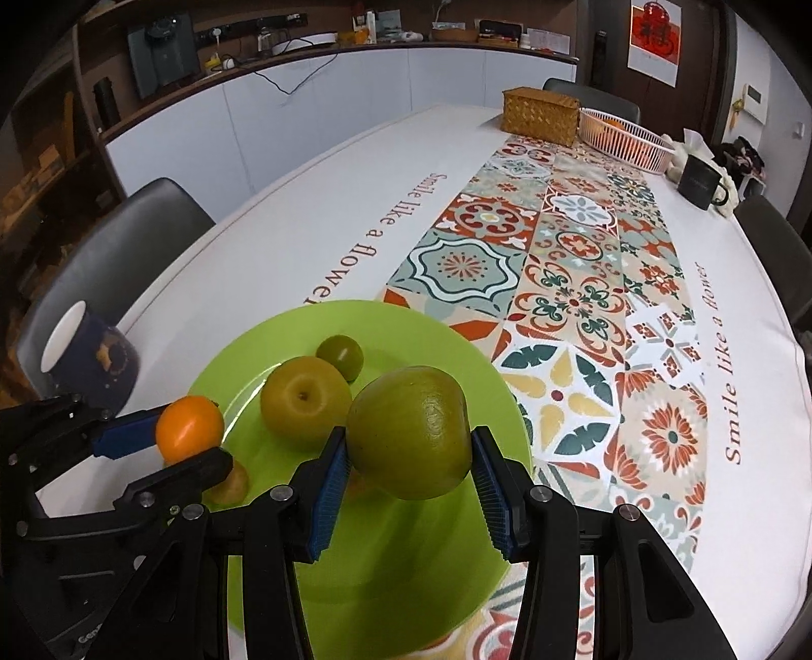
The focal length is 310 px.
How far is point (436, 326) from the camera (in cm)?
19.5
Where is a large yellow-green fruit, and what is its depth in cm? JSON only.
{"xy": [407, 422], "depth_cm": 9.4}
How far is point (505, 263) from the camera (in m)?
0.260
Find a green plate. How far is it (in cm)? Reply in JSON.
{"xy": [401, 573], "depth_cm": 12.4}
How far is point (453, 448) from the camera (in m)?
0.094
